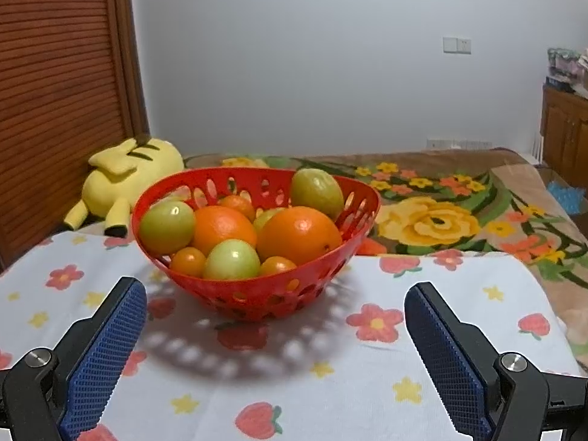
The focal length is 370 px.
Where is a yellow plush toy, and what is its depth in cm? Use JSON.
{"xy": [122, 174], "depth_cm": 103.5}
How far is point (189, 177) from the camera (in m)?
0.443
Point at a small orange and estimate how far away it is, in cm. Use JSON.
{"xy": [216, 223], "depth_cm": 35.8}
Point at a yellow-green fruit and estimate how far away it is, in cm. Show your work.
Location: (317, 190)
Opposite edges: (291, 182), (344, 201)
Span in the image = sqrt((344 - 291)^2 + (201 - 182)^2) = 56 px
Real span ≈ 6.0 cm
Distance from the camera = focal length * real span / span in the image = 370 * 6.0 / 56 = 39.6 cm
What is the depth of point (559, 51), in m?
1.576
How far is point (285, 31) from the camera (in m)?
2.022
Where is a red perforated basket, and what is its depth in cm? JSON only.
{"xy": [283, 294], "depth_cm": 28.6}
